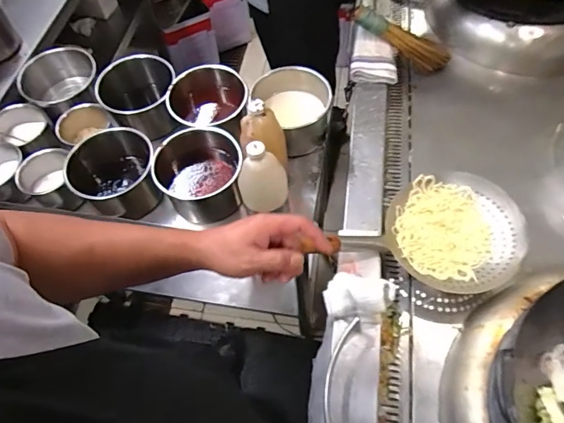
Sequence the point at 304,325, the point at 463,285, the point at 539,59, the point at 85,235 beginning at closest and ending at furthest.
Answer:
1. the point at 85,235
2. the point at 463,285
3. the point at 539,59
4. the point at 304,325

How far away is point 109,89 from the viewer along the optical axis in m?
1.03

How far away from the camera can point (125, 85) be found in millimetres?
1027

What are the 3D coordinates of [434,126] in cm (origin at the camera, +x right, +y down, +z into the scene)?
(40.1, -22.2, 109.5)

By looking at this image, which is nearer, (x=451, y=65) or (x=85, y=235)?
(x=85, y=235)

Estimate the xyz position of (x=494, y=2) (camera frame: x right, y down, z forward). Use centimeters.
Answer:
(55.6, -54.9, 109.4)

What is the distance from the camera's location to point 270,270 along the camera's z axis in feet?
1.50

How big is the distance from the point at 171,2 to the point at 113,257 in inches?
70.86

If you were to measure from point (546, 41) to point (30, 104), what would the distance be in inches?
50.42

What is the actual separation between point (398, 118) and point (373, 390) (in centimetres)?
68.1

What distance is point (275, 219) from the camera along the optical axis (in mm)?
458

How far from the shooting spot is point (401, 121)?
1083 millimetres

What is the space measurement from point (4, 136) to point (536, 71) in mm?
1355

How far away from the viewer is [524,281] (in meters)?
0.77

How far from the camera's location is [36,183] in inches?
35.22

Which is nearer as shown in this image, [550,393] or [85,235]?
[85,235]

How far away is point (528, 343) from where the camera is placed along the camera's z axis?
593 mm

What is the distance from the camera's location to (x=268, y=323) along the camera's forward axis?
153.5cm

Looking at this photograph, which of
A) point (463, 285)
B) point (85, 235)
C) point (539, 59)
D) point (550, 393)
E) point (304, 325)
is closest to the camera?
point (85, 235)

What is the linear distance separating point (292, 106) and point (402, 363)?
0.61m

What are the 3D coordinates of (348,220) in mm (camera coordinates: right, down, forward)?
(141, 19, 881)

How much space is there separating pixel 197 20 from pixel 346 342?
67.20 inches

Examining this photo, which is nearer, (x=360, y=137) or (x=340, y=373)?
(x=340, y=373)
